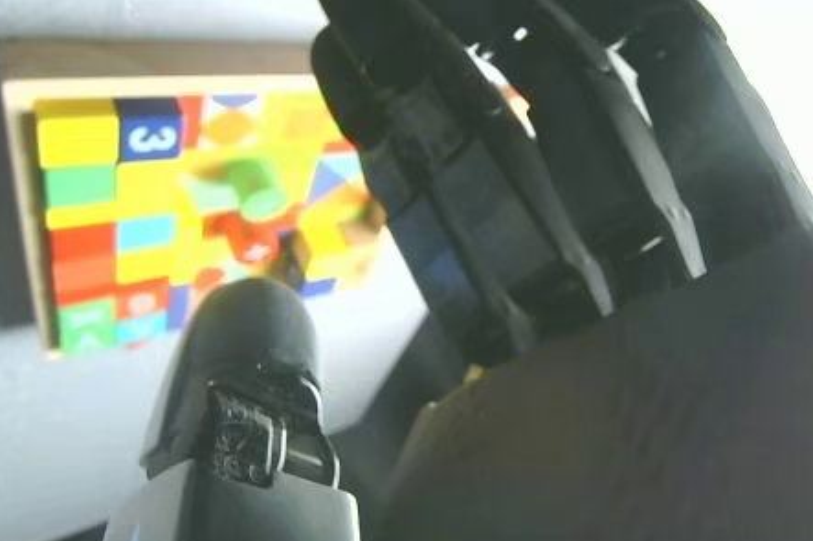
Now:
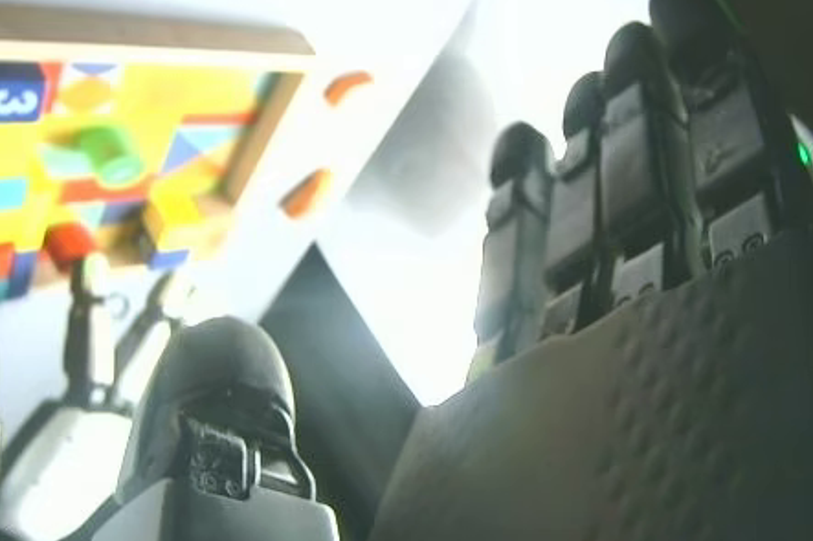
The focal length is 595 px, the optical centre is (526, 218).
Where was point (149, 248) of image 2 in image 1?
[299, 277]
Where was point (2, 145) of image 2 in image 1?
[148, 182]
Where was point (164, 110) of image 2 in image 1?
[306, 140]
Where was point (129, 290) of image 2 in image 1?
hidden
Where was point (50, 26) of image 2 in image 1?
[185, 59]
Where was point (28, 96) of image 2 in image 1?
[166, 132]
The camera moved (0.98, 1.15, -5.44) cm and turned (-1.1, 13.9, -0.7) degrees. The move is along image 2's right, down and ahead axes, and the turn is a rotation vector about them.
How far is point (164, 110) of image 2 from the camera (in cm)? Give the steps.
In image 1: (306, 140)
Lens distortion: small
Without the rotation = (306, 140) rotated by (1.1, -13.9, 0.7) degrees = (122, 113)
Shift in x = 122 − 164 = -42 px
Pixels from centre = 122 − 526 = -404 px
Depth = (focal length × move right − pixels from centre × move ahead) ÷ shift = (595 × 0.98 − (-404) × (-5.44)) ÷ (-42) = (583.1 − 2197.76) ÷ (-42) = -1614.66 ÷ (-42) = 38.4 cm
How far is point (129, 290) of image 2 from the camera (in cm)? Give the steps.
In image 1: hidden, so can't triangulate
Estimated depth ≈ 50.3 cm
